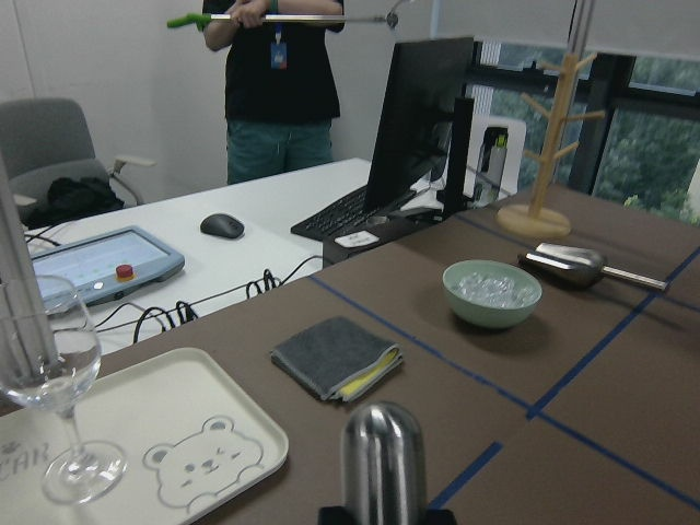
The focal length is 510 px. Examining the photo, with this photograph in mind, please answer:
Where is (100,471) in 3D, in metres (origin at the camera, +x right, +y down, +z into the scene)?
(-0.231, 0.191, 0.469)

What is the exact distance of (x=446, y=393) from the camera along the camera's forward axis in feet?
1.94

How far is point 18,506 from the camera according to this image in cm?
43.6

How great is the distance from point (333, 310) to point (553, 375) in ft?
1.00

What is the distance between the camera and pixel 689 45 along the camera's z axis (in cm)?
199.9

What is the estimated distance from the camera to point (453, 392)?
59.5cm

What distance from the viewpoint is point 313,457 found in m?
0.50

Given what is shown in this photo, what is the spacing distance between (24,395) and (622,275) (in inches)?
30.50

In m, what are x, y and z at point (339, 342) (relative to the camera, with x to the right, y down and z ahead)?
(-0.014, 0.098, 0.646)

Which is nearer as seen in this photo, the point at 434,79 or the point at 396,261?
the point at 396,261

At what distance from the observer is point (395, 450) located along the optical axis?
138 mm

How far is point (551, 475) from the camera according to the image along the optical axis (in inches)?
19.46

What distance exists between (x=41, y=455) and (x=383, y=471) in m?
0.48

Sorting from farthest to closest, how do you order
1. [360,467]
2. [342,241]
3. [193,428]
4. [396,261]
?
[342,241]
[396,261]
[193,428]
[360,467]

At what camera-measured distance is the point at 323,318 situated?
717 mm

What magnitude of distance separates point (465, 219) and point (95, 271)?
0.74 m

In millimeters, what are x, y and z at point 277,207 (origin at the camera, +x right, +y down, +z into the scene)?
(-198, -157, 1374)

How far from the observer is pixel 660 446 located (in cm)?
53.3

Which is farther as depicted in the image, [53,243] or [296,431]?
[53,243]

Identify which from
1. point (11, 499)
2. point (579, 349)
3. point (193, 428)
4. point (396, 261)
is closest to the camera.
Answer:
point (11, 499)

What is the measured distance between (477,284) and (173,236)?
0.74 meters

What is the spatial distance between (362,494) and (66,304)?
33.6 centimetres

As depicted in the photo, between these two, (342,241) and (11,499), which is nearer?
(11,499)
